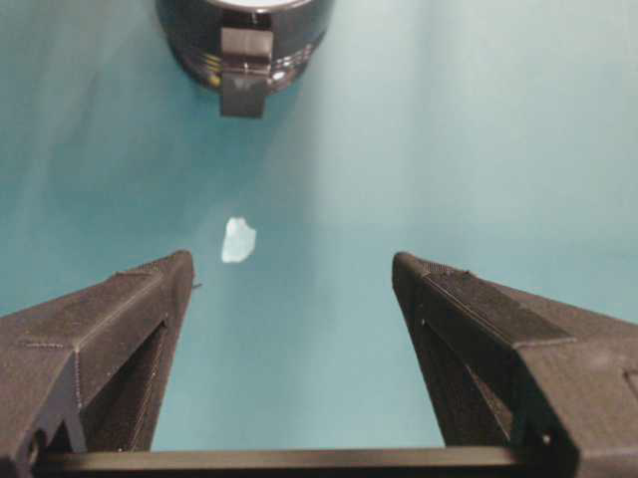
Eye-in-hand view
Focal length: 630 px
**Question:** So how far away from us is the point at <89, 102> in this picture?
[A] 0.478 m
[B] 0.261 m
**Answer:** [B] 0.261 m

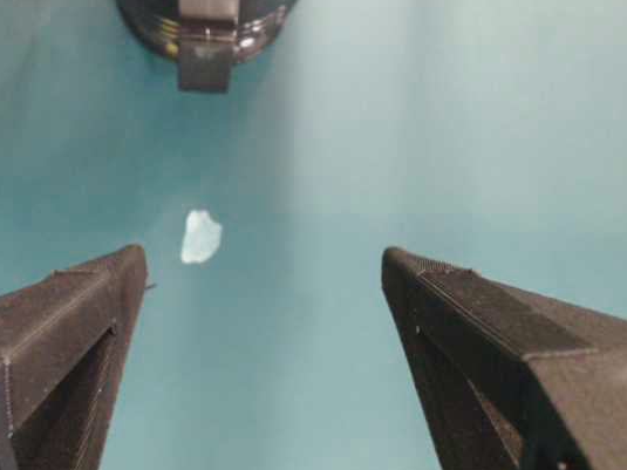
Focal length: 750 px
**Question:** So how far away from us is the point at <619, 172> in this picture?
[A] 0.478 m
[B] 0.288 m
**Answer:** [B] 0.288 m

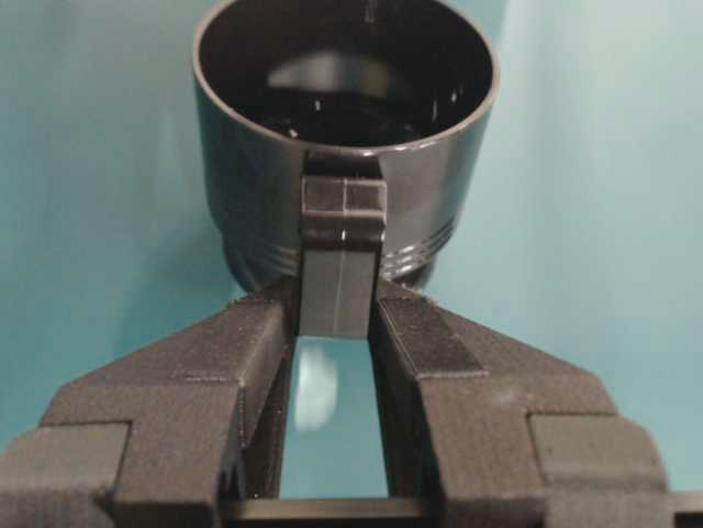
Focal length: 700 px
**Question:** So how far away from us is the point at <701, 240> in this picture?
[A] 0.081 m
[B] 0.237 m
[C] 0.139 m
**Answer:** [B] 0.237 m

